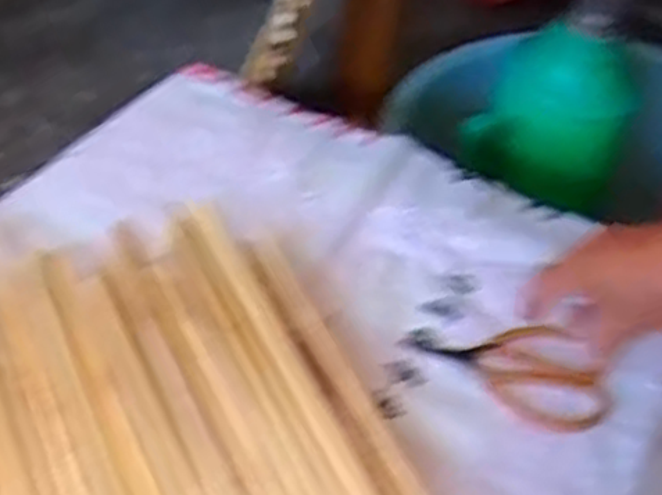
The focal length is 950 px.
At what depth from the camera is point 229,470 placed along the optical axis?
1.652 ft

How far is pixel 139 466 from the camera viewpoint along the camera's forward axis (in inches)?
19.64

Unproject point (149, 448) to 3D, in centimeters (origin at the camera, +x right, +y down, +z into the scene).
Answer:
(-9.7, 10.8, 50.6)

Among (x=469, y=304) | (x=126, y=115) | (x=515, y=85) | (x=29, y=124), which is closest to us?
(x=469, y=304)

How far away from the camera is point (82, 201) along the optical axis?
0.647 metres

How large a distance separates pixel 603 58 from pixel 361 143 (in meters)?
0.214

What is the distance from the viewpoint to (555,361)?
22.76 inches

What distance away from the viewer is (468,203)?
666mm

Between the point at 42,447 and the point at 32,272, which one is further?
the point at 32,272

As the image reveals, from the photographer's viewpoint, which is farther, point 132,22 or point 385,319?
point 132,22

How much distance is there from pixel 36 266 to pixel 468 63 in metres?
0.481

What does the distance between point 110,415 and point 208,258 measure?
0.407 ft

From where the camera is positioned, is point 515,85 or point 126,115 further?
point 515,85

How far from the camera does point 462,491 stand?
0.517m

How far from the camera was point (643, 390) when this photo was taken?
568mm

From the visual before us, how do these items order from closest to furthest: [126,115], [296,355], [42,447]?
[42,447], [296,355], [126,115]

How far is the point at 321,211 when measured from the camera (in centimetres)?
64.4

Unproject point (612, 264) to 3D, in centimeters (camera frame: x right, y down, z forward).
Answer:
(14.7, 0.9, 50.0)

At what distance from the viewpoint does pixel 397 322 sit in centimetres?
60.1

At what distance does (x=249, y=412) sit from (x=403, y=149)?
254 millimetres

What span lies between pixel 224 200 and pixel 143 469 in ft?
0.717

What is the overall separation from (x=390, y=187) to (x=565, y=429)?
0.208 metres

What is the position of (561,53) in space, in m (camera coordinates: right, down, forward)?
(0.184, -0.156, 0.763)
